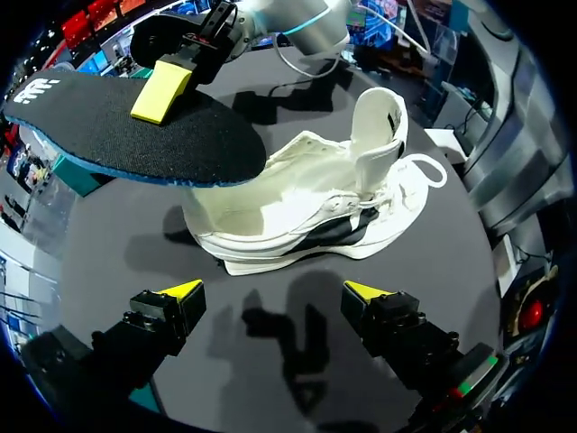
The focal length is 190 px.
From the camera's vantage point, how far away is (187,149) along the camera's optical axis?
8.8cm

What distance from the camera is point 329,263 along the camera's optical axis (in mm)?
217

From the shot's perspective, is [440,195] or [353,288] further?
[440,195]

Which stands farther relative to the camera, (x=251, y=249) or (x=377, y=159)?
(x=251, y=249)

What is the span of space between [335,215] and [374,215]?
0.061 m

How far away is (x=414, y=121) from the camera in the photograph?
1.101 ft

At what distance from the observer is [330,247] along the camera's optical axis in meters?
0.202

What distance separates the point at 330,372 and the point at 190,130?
0.260 meters

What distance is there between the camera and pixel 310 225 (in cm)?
14.0

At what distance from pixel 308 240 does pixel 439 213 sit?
9.69 inches

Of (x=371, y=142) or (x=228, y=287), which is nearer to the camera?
(x=371, y=142)

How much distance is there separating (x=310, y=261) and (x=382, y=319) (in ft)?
0.522

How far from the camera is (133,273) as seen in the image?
0.221 metres

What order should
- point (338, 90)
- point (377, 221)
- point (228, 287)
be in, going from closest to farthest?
point (377, 221) → point (228, 287) → point (338, 90)

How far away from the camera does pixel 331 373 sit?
6.19 inches

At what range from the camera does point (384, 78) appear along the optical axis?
2.002m

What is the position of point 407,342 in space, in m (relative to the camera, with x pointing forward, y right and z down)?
(0.046, 0.045, 0.045)

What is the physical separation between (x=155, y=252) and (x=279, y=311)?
198 millimetres

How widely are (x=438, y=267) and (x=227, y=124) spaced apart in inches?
11.95

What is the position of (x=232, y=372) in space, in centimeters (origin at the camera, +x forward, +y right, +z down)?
(16.4, -5.9, 18.4)

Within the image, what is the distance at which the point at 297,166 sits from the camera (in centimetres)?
17.8

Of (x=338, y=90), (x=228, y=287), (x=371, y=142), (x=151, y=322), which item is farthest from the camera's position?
(x=338, y=90)

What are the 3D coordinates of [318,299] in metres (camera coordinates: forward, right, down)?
(0.200, 0.041, 0.095)
